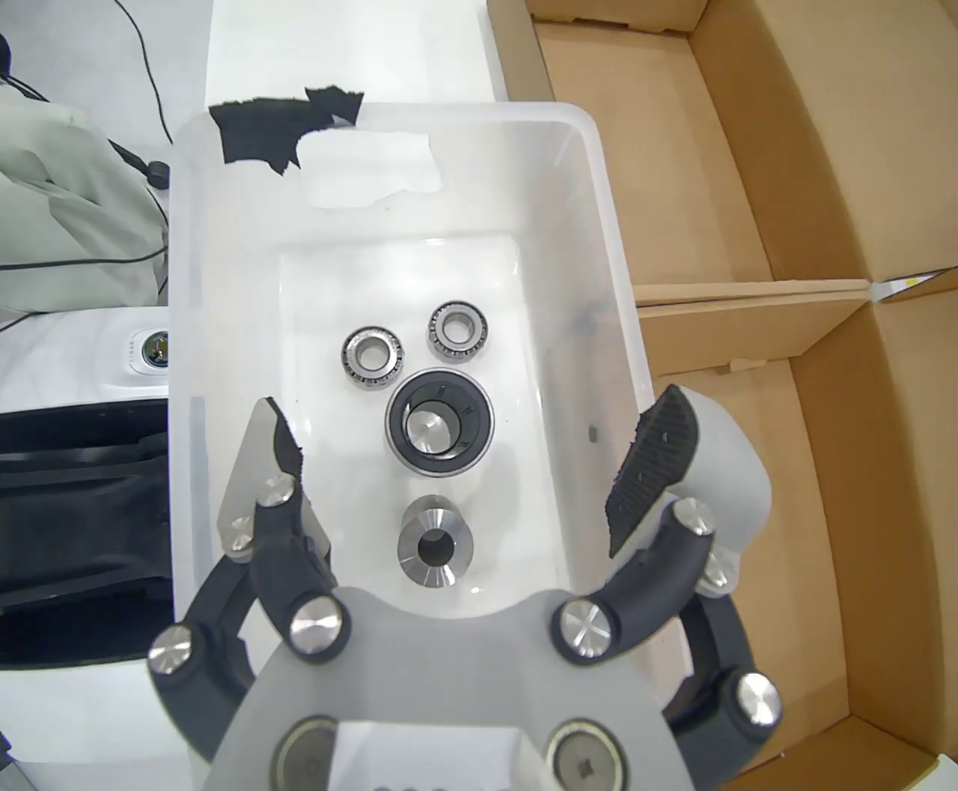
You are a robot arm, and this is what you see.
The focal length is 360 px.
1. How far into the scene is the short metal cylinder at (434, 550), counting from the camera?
17.4 centimetres
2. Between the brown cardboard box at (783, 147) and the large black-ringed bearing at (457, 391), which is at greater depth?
The brown cardboard box
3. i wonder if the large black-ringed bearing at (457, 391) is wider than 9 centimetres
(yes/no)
No
